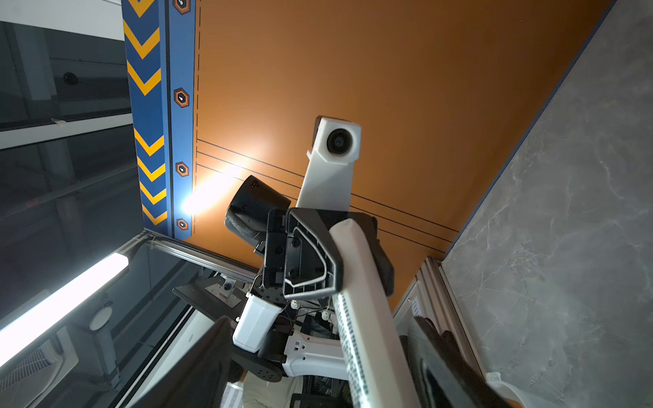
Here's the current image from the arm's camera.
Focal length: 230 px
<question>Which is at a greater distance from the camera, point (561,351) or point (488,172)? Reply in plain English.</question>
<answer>Point (488,172).</answer>
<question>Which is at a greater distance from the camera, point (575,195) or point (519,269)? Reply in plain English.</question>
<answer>Point (519,269).</answer>
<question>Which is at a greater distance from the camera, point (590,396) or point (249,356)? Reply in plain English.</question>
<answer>Point (249,356).</answer>
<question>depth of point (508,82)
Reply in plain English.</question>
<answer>Roughly 48 centimetres from the viewpoint.</answer>
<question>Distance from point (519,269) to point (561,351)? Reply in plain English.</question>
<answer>Roughly 12 centimetres in a straight line.</answer>
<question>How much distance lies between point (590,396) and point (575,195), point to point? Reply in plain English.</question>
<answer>23 centimetres</answer>
